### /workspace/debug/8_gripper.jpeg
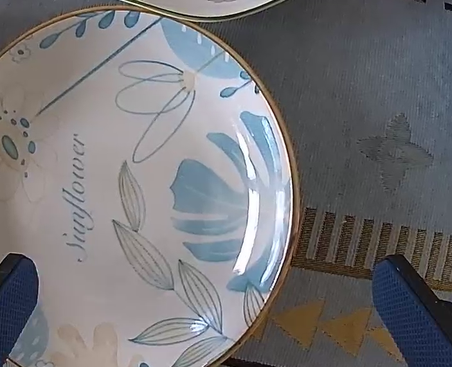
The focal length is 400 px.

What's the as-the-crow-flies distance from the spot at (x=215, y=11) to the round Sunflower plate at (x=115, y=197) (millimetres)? 102 millimeters
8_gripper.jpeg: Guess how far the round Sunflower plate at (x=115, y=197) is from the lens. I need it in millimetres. 189 millimeters
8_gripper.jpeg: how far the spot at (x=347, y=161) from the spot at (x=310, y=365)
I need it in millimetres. 100 millimeters
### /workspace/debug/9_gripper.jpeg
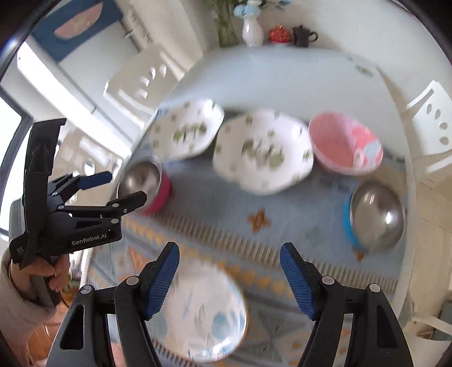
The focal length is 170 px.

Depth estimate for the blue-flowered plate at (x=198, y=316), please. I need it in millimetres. 252 millimeters
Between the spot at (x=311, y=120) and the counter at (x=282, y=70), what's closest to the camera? the spot at (x=311, y=120)
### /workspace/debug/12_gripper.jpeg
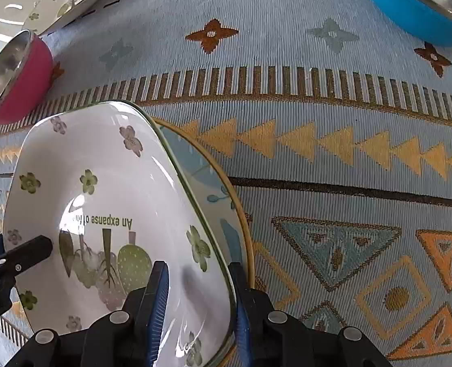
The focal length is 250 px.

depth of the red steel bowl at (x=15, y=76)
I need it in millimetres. 205 millimeters
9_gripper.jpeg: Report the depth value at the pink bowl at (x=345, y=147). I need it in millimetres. 265 millimeters
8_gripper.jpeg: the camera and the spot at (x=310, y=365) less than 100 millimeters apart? nope
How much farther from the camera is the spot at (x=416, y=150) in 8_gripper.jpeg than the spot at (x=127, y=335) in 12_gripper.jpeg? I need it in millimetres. 117 millimeters
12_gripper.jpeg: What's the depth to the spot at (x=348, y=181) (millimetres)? 175 millimeters
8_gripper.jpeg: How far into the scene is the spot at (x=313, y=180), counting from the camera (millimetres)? 186 millimeters
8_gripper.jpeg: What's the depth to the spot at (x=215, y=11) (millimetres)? 174 millimeters
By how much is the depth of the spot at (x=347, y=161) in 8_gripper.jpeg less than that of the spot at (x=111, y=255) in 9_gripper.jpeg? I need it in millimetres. 204 millimeters
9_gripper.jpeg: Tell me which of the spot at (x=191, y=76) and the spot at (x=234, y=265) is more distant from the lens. the spot at (x=191, y=76)
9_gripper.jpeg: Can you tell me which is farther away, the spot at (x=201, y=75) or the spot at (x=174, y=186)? the spot at (x=201, y=75)
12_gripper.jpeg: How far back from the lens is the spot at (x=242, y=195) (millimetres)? 191 millimeters
